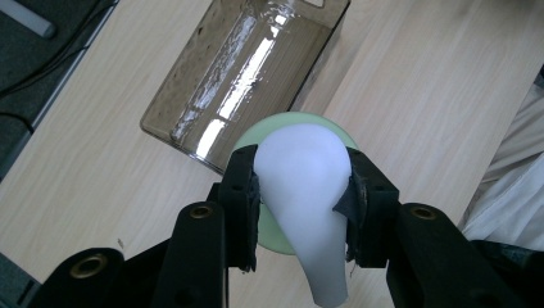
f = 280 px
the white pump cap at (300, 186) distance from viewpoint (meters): 0.090
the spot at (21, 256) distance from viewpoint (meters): 0.413
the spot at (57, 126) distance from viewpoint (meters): 0.433
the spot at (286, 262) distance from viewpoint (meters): 0.372
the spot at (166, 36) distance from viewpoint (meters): 0.431
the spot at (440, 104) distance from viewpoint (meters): 0.376
